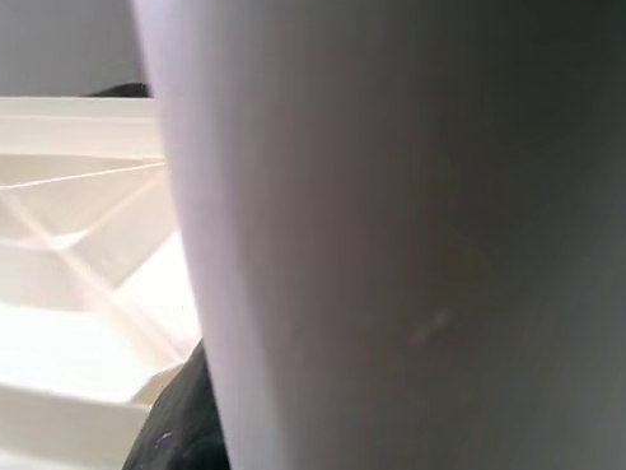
In camera coordinates, pixel 482,5 has a depth of 42 mm.
Between pixel 555,27 and pixel 208,432, the lens is nearest to pixel 555,27.
Pixel 313,84 lies at roughly 48 mm from the camera.
From the lens, pixel 290,259 is about 55 mm away.
From pixel 313,84 to pixel 482,5 it is 16 mm.
The camera sees pixel 610,43 at a depth of 42 mm.
Straight-line distance, pixel 610,43 to pixel 208,432: 60 mm.
